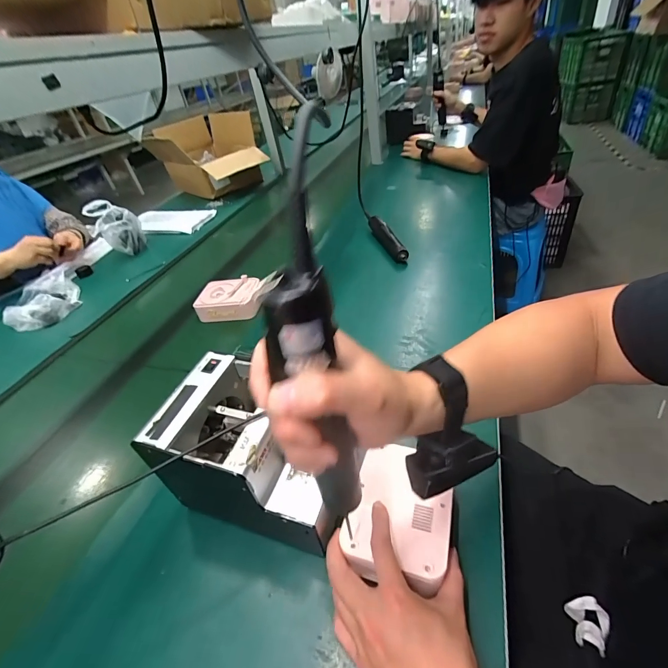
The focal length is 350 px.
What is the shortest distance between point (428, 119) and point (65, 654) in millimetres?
1843

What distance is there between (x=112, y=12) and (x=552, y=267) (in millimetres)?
2086

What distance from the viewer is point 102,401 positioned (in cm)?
62.1

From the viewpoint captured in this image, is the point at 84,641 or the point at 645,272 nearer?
the point at 84,641

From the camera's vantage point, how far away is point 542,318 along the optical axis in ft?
1.067

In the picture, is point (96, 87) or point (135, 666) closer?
point (135, 666)

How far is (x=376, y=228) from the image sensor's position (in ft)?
2.879

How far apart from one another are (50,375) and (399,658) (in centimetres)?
89.1

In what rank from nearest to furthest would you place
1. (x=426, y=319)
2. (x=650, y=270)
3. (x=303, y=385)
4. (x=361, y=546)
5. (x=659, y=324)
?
(x=303, y=385)
(x=659, y=324)
(x=361, y=546)
(x=426, y=319)
(x=650, y=270)

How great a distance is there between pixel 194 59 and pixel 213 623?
0.673m

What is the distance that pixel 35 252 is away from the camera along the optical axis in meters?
0.941

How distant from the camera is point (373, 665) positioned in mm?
271

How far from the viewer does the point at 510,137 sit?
41.43 inches

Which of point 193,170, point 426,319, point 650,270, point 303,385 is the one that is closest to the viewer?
point 303,385

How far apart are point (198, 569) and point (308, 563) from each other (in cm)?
11.6

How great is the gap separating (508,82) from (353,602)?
48.34 inches

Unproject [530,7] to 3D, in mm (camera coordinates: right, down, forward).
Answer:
(544, -903, 905)

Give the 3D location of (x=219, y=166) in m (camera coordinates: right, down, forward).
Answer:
(-0.438, -0.649, 1.333)

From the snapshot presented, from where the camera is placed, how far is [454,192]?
105.2 cm

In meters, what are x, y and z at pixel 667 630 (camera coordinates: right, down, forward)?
(0.322, 0.284, 0.337)

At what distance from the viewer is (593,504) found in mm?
465

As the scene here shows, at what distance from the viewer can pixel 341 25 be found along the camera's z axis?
101.5 cm
